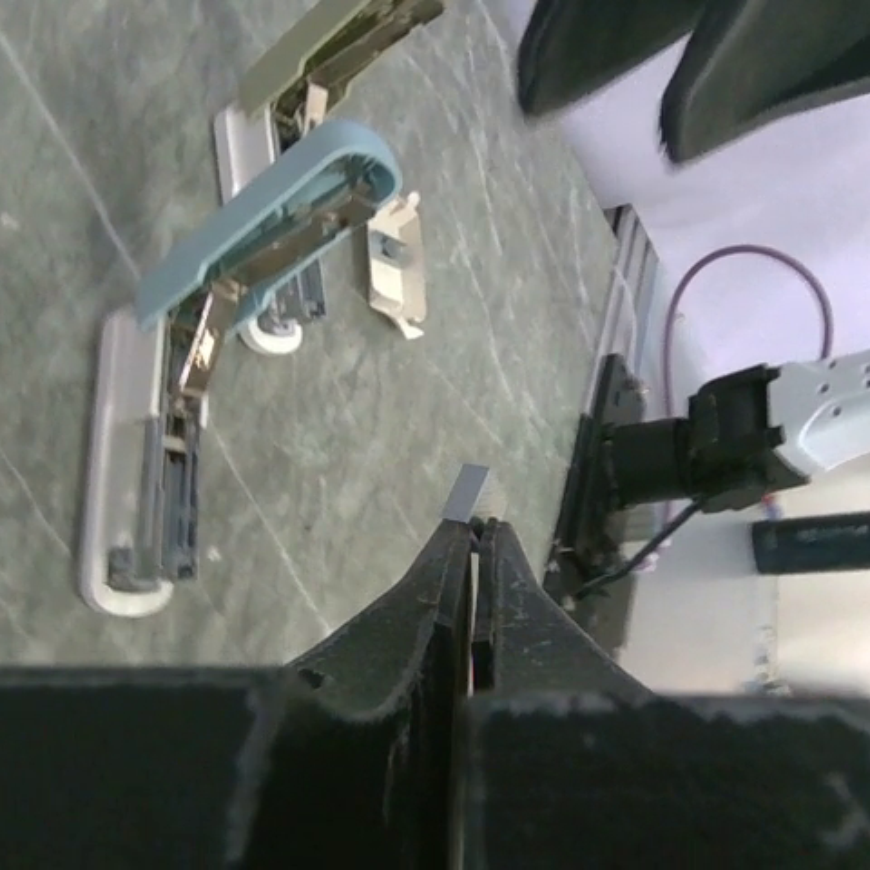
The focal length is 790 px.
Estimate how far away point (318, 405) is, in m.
0.357
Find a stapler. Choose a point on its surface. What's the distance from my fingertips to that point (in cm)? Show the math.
Where the fingertips would meet: pixel (480, 532), depth ≈ 14.9 cm
Stapler: pixel (330, 182), depth ≈ 23.3 cm
Ahead = object depth - fingertip depth = 23.3 - 14.9 = 8.4 cm
Right of the fingertips ≈ -4.8 cm
Down from the fingertips ≈ -9.4 cm
Straight-line distance = √(ahead² + right² + down²) = √(8.4² + (-4.8)² + (-9.4)²) = 13.5 cm
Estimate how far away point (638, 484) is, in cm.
58.4
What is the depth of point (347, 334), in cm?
38.0
